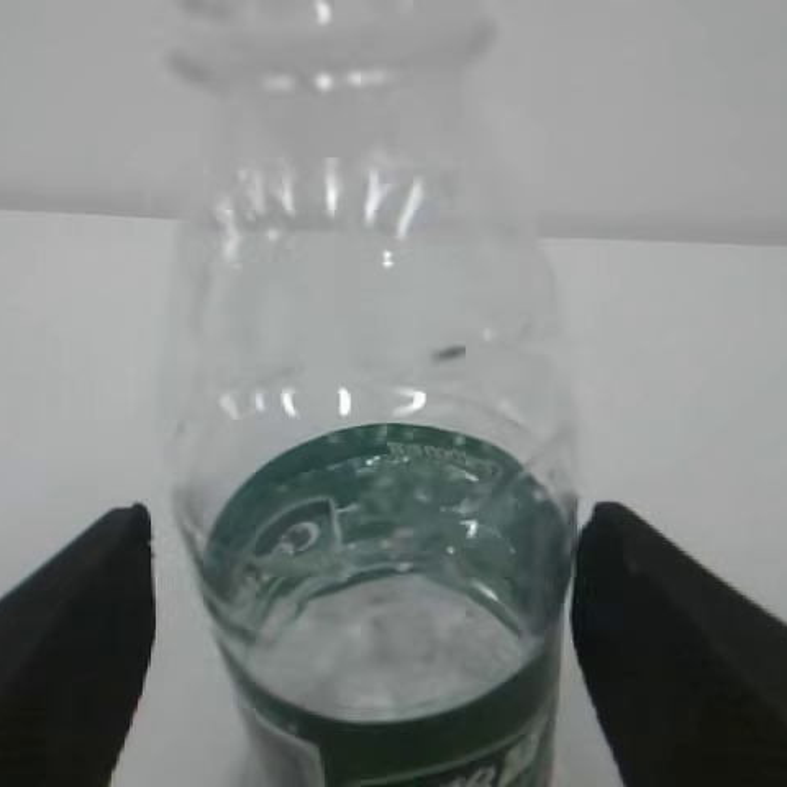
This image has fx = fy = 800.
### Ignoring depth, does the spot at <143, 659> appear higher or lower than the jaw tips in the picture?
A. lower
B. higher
A. lower

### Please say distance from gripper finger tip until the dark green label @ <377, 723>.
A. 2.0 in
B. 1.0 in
B. 1.0 in

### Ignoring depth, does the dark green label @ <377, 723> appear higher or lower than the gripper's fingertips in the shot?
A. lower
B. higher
A. lower

